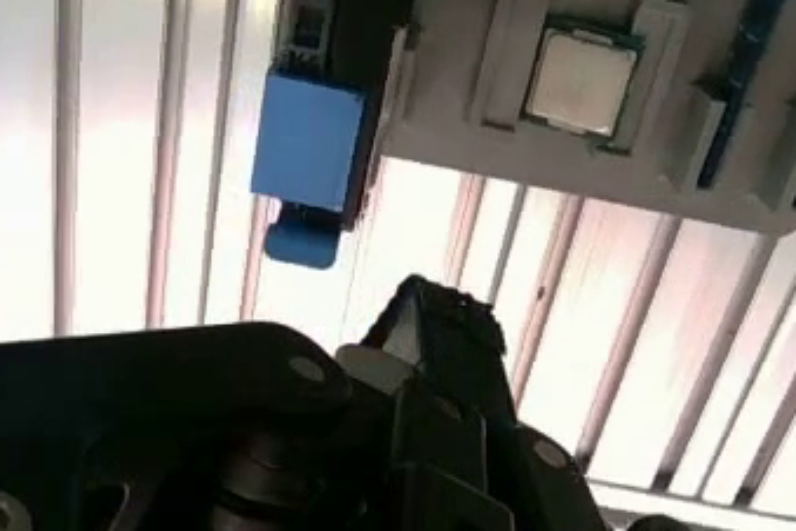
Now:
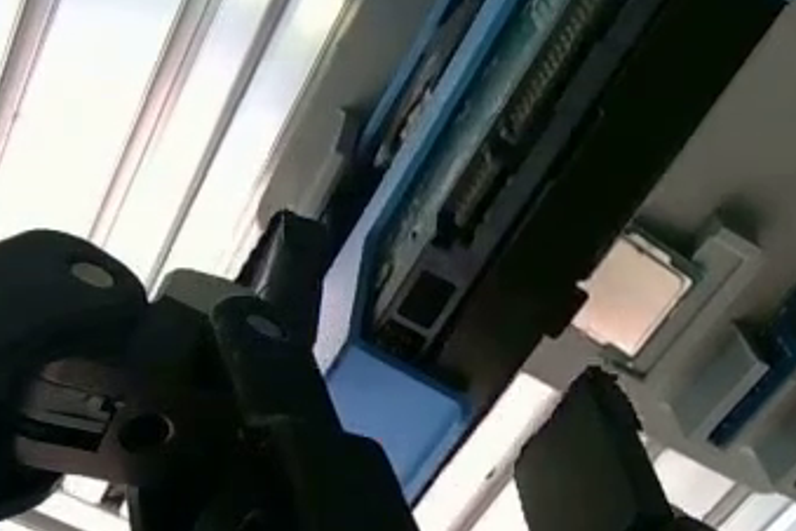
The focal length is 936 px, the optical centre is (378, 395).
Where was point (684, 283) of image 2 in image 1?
[630, 57]
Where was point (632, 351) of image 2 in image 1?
[609, 132]
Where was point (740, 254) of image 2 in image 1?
[670, 15]
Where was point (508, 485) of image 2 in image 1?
[558, 298]
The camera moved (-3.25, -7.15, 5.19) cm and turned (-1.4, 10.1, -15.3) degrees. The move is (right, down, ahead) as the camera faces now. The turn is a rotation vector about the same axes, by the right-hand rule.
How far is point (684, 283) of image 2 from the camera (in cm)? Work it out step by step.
In image 1: (630, 57)
Lens distortion: small
Without the rotation = (630, 57) rotated by (1.4, -10.1, 15.3) degrees = (542, 100)
Shift in y = 100 - 283 = -183 px
Pixels from centre = 100 - 395 = -295 px
Depth = (focal length * move down - pixels from centre * move ahead) / shift = (936 * (-7.15) - (-295) * 5.19) / (-183) = (-6692.4 - (-1531.05)) / (-183) = -5161.35 / (-183) = 28.2 cm
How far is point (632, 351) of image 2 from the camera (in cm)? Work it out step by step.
In image 1: (609, 132)
Lens distortion: small
Without the rotation = (609, 132) rotated by (1.4, -10.1, 15.3) degrees = (504, 164)
Shift in y = 164 - 351 = -187 px
Pixels from centre = 164 - 395 = -231 px
Depth = (focal length * move down - pixels from centre * move ahead) / shift = (936 * (-7.15) - (-231) * 5.19) / (-187) = (-6692.4 - (-1198.89)) / (-187) = -5493.51 / (-187) = 29.4 cm
